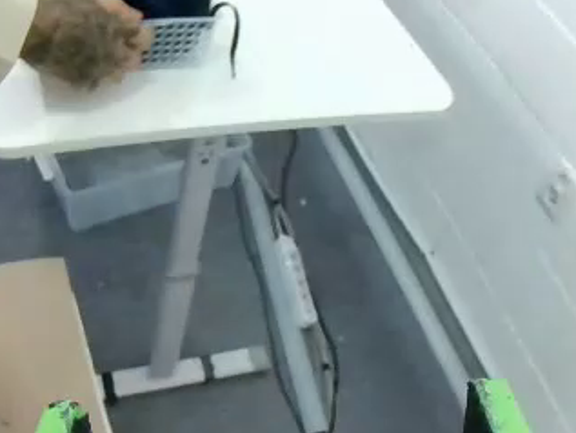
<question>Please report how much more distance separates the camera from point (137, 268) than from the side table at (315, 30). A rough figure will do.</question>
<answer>0.8 m</answer>
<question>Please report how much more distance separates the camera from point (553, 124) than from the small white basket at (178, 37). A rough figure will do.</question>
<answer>0.5 m</answer>
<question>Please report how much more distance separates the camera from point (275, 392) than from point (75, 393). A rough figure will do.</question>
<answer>1.0 m</answer>
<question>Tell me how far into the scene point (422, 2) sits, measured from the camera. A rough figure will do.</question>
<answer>1.6 m</answer>
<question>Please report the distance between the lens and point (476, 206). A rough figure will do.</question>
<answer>1.5 m</answer>
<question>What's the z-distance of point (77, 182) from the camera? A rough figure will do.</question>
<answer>1.7 m</answer>
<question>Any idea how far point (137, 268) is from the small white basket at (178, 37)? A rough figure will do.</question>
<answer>1.0 m</answer>
